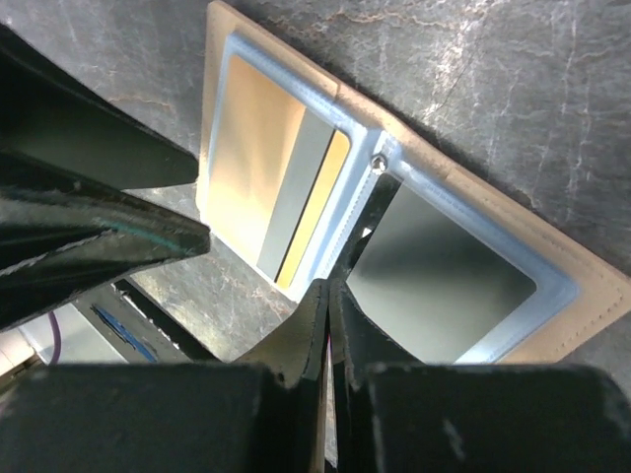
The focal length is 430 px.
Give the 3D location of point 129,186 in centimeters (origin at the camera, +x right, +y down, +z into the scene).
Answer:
(-7.6, -2.0, 17.7)

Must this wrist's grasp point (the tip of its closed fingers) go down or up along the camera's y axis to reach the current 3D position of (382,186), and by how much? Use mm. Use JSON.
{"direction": "up", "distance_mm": 33}

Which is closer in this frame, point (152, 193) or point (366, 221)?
point (366, 221)

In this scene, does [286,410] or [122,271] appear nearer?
[286,410]

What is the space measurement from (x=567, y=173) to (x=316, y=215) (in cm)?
8.2

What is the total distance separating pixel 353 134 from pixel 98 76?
0.171 m

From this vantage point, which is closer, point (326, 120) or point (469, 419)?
point (469, 419)

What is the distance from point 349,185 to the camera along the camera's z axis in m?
0.141

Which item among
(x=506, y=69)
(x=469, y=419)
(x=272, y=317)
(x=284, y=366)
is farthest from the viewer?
(x=272, y=317)

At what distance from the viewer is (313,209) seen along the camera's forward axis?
156 mm

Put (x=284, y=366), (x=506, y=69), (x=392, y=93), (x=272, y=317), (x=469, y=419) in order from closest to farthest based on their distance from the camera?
(x=469, y=419) → (x=284, y=366) → (x=506, y=69) → (x=392, y=93) → (x=272, y=317)

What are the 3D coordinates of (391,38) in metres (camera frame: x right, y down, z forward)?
(0.021, -0.055, 0.117)

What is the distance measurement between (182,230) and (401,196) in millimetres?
76

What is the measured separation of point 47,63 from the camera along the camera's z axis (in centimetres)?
14.3

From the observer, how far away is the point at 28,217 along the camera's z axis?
12.3 cm

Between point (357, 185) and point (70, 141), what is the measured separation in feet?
0.342

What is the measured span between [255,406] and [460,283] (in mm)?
107

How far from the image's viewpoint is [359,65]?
0.128 metres

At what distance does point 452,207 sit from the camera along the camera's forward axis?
4.78 inches

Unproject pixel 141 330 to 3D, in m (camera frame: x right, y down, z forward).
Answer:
(-0.154, 0.084, 0.383)

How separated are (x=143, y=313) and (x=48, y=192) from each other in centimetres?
26.6

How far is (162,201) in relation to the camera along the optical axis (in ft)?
0.810

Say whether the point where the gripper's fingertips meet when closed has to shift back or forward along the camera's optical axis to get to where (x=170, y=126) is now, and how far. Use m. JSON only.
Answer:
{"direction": "forward", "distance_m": 0.059}

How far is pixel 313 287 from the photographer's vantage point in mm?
131

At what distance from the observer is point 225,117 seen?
0.166 m

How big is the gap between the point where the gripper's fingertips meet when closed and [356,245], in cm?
1.7

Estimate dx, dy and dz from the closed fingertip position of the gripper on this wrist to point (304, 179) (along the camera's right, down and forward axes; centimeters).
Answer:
(-0.9, -3.8, 0.3)
